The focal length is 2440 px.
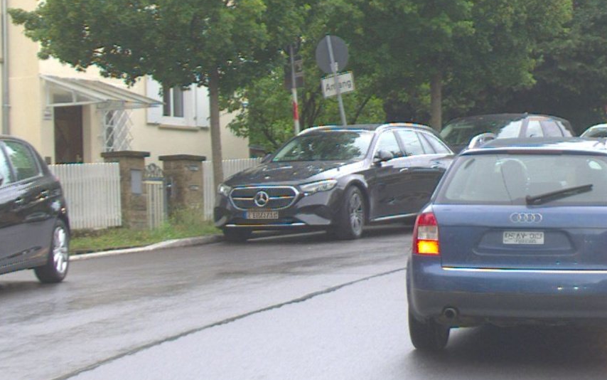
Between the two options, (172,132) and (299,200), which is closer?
(299,200)

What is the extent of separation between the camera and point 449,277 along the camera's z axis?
49.3 ft

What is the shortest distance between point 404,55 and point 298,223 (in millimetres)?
9066

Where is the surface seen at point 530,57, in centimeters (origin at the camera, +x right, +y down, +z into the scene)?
(390, -226, 4179)

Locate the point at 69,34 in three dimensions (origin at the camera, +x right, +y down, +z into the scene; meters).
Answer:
(-3.27, -2.15, 33.98)

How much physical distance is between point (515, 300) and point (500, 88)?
27794 millimetres

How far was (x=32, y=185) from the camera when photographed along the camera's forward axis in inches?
887

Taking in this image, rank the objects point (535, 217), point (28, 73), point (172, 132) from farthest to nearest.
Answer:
point (172, 132) → point (28, 73) → point (535, 217)

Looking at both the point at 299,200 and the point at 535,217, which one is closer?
the point at 535,217

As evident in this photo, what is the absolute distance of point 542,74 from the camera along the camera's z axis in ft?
138

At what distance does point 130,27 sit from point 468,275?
62.4 ft

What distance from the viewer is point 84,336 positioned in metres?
17.6

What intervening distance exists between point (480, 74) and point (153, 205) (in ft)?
21.0

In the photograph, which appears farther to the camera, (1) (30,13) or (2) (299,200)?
(1) (30,13)

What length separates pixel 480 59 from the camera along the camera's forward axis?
40.9 metres

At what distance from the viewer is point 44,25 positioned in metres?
40.3

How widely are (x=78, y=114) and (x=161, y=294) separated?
64.3 ft

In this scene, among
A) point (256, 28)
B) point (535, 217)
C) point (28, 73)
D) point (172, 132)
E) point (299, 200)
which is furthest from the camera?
point (172, 132)

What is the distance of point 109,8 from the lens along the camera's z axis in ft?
109

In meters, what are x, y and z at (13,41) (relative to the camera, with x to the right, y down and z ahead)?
(-4.81, -2.44, 40.39)

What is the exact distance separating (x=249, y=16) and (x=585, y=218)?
1824 centimetres

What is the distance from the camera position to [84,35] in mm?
34132

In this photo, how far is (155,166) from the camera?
39.0 m
